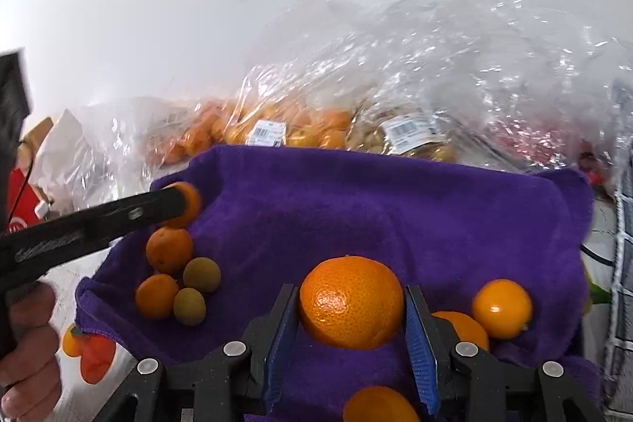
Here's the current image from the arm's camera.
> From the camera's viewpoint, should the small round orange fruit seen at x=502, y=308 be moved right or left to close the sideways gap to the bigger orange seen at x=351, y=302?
left
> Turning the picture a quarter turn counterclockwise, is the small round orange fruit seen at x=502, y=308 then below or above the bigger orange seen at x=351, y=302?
above
